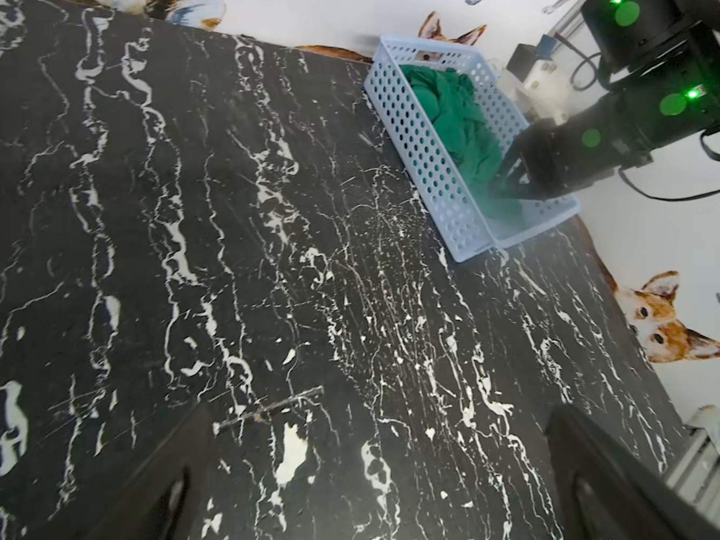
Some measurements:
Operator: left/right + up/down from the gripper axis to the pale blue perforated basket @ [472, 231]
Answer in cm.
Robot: right by 11.7; down by 13.2
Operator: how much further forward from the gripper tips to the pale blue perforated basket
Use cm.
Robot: 34.3
